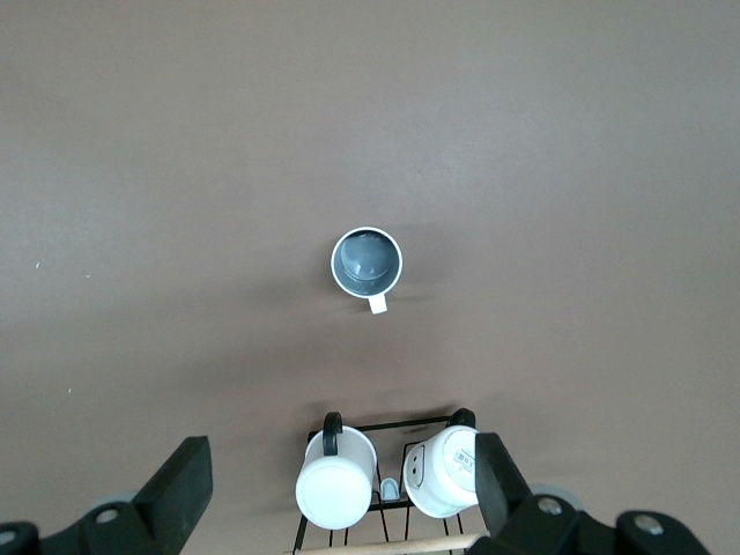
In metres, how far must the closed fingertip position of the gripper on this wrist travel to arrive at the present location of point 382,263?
0.45

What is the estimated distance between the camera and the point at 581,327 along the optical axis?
0.62m

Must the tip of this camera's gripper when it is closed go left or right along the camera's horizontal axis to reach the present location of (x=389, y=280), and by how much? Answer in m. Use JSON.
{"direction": "right", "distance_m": 0.032}

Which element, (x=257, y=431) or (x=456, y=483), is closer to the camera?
(x=456, y=483)

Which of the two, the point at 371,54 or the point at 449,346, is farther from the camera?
the point at 449,346

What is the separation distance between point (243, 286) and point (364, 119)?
27.9 centimetres

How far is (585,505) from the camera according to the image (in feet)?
2.20

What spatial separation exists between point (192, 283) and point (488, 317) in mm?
415

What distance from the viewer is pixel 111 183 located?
600mm

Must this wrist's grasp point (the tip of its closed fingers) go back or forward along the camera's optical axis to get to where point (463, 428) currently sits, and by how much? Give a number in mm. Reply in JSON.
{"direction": "forward", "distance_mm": 357}

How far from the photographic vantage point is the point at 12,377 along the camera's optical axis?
64.7 centimetres

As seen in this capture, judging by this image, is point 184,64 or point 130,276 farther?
point 130,276

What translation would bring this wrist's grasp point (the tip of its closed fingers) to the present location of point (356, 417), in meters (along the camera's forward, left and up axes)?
(0.490, 0.013, -0.143)

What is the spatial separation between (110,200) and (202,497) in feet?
1.90

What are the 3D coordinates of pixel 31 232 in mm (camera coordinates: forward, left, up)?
(612, 471, 64)

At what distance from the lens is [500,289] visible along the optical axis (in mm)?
618

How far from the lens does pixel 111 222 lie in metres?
0.61

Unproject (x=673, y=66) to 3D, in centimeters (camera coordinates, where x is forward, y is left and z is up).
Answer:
(56.6, -38.4, 27.2)

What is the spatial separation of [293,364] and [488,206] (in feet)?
1.15

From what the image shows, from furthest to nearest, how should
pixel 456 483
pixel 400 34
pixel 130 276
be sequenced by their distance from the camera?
1. pixel 130 276
2. pixel 400 34
3. pixel 456 483

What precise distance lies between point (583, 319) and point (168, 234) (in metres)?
0.59

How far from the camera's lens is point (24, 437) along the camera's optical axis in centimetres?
66.3

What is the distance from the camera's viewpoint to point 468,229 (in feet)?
1.99

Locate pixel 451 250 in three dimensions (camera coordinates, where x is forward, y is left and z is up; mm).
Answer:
(610, -107, 39)

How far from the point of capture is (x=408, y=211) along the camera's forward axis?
23.71 inches

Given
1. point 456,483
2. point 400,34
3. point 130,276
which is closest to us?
point 456,483

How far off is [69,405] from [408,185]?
587mm
